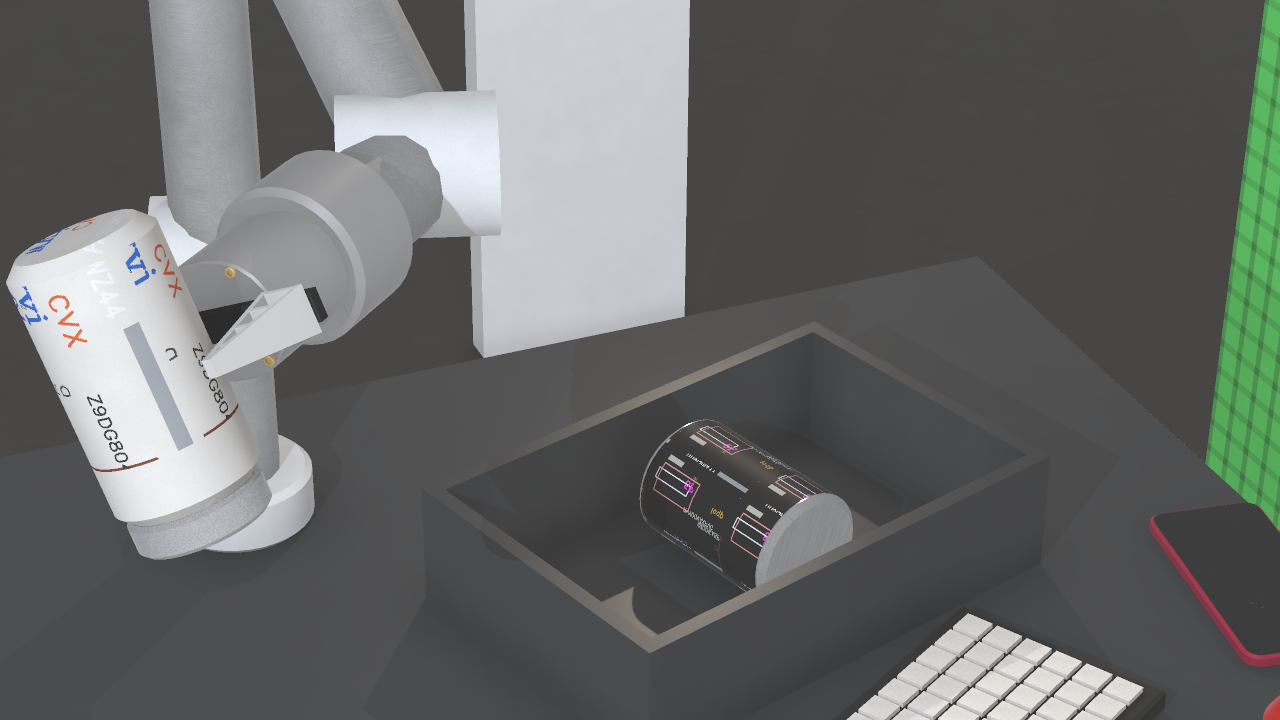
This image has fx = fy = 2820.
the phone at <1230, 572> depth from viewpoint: 5.4 feet
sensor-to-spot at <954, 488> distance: 5.5 feet
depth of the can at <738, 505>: 5.2 feet
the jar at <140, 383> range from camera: 3.6 feet
